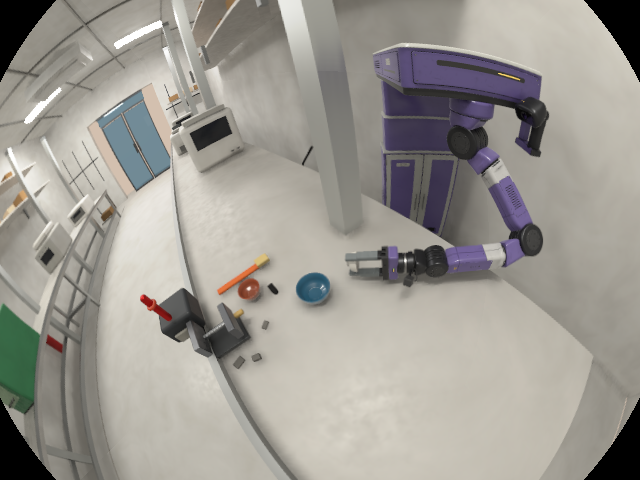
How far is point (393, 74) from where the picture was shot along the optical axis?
48.5 cm

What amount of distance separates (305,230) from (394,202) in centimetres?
77.1

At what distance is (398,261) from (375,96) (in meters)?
1.514

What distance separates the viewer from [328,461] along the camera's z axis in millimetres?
329

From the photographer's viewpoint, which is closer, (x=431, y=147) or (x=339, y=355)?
(x=339, y=355)

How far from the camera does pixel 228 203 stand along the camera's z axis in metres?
1.218

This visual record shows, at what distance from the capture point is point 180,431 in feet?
3.078

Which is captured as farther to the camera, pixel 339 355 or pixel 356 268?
pixel 356 268

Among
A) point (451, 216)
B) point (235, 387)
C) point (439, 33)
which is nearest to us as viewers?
point (235, 387)

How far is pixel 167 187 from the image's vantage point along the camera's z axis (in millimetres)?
4347

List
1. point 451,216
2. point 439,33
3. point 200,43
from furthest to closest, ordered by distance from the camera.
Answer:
point 200,43, point 451,216, point 439,33

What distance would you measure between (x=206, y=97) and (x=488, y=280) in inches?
99.55

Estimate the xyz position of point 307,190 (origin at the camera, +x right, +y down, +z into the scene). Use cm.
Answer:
(-6.7, -26.6, 113.3)

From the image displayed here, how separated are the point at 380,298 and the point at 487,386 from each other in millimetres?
442

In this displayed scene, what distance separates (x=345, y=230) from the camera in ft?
2.726

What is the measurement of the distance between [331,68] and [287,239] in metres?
0.663

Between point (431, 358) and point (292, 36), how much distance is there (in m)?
0.949

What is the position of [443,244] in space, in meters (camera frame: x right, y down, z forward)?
(0.469, 0.017, 0.724)

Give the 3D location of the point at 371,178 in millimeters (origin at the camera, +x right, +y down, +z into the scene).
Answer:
(536, -640, 2131)

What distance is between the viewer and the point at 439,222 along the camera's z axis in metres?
1.449

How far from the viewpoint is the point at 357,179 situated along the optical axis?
72.4 centimetres

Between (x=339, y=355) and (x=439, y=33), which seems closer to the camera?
(x=339, y=355)

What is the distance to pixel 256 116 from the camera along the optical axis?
3.508 m
